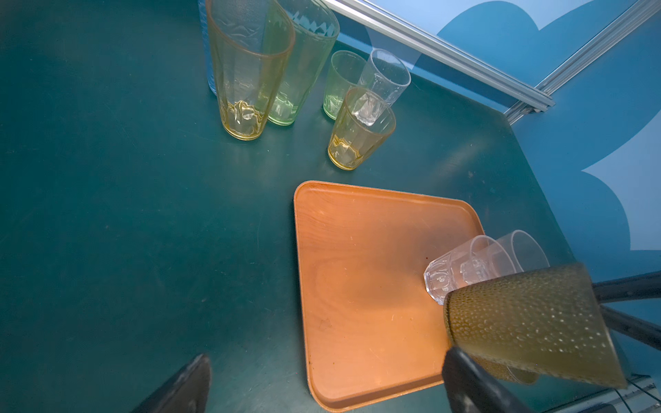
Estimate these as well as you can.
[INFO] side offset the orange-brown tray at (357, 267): 4.7 cm to the right
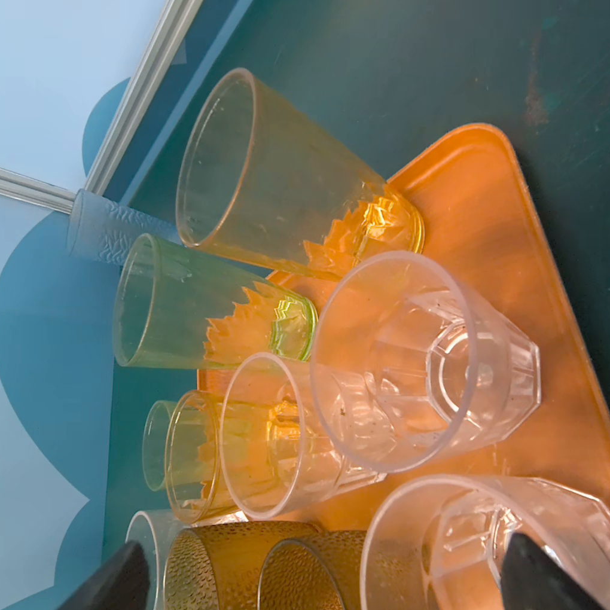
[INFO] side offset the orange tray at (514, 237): 11.3 cm to the right
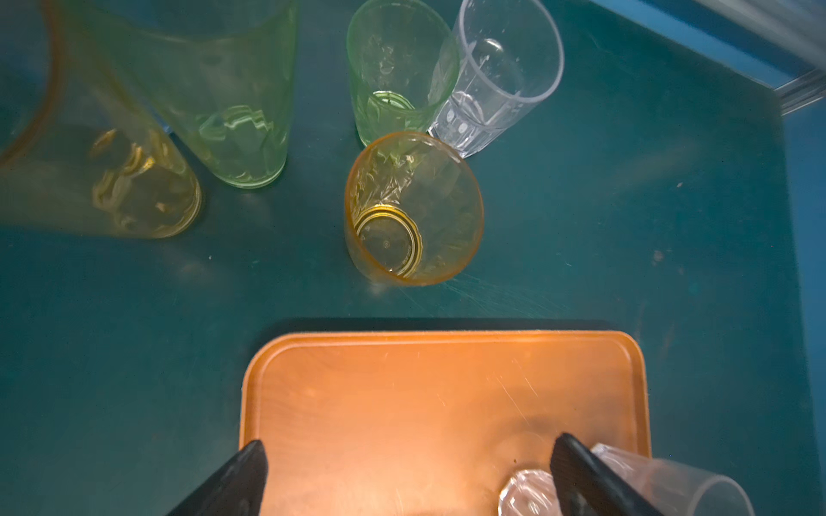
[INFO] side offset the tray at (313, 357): 7.0 cm to the left
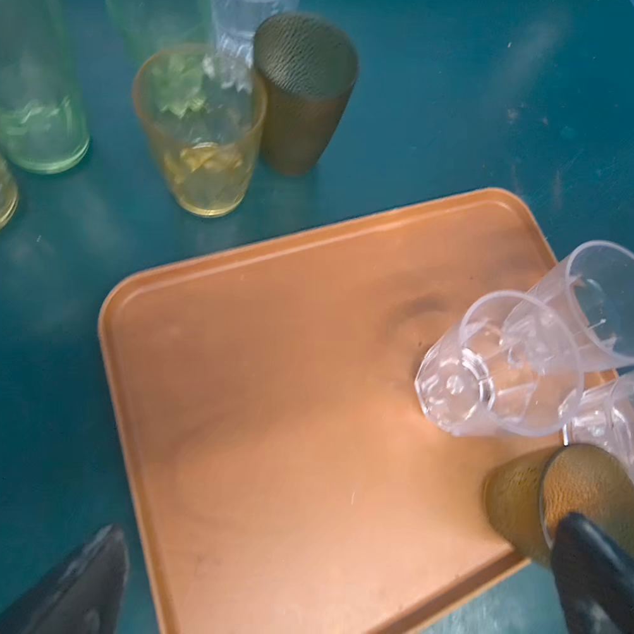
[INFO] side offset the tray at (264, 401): 4.9 cm to the left
